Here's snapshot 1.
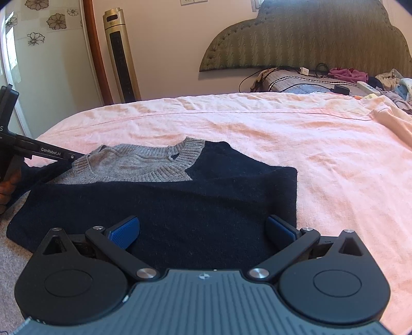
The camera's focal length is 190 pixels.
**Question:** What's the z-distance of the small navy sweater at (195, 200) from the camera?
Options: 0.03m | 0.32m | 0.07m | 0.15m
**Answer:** 0.15m

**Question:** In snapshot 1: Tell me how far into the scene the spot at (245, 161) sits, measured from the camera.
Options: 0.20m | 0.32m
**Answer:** 0.20m

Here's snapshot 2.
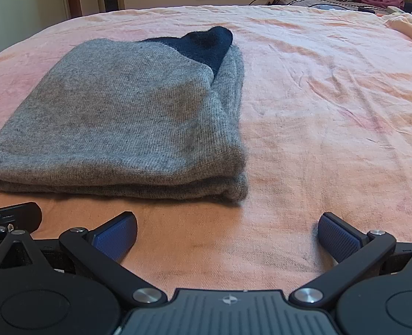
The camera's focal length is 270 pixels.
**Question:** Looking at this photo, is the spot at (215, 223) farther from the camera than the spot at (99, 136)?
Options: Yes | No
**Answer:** No

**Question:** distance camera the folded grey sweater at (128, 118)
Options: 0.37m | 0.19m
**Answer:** 0.19m

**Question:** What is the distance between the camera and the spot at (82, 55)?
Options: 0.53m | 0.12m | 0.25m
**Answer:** 0.25m

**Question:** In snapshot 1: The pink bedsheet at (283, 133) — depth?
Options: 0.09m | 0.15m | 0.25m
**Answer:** 0.25m

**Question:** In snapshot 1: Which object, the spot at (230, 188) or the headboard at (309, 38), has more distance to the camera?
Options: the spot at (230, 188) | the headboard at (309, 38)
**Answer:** the headboard at (309, 38)

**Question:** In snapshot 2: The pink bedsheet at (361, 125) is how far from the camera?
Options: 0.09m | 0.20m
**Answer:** 0.20m

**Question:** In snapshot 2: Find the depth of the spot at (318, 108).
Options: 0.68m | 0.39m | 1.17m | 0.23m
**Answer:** 0.23m

